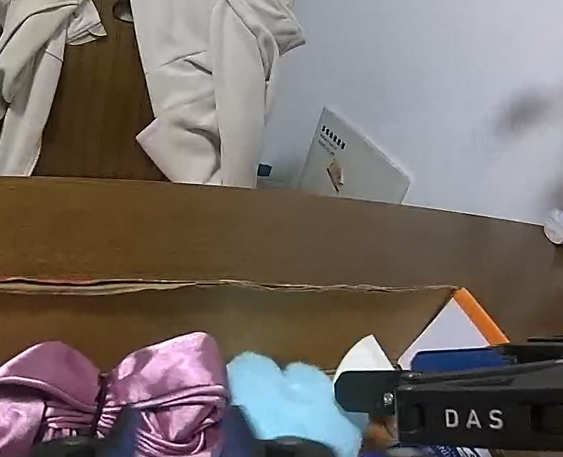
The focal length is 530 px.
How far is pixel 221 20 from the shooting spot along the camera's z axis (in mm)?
895

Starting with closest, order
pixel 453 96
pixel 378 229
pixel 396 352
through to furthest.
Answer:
pixel 396 352, pixel 378 229, pixel 453 96

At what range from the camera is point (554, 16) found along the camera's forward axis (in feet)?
2.716

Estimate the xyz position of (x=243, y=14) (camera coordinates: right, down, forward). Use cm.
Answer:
(-5.5, -38.9, 89.7)

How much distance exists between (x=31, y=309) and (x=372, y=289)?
175 mm

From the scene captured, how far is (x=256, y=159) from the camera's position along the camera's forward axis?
40.21 inches

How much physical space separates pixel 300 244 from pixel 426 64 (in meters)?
0.869

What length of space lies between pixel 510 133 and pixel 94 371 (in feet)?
3.085

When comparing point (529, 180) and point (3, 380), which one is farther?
point (529, 180)

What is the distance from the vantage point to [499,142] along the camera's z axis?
967 millimetres

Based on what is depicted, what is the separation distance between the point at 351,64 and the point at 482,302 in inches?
42.09

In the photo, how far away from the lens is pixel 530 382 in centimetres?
15.3

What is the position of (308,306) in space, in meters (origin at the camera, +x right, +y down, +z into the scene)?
(0.014, 0.040, 0.269)

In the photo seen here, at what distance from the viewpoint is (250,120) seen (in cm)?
96.5

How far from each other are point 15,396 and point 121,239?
0.212 metres

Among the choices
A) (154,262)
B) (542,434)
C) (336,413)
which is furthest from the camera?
(154,262)

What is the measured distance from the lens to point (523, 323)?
0.467 metres

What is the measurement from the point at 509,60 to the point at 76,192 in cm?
87.5

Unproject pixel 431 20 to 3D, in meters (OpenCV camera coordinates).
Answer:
(0.364, -0.485, 1.126)

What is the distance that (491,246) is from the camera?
23.48 inches

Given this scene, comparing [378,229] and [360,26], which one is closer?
[378,229]

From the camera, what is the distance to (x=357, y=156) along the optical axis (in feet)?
4.457

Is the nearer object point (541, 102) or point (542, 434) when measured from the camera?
point (542, 434)
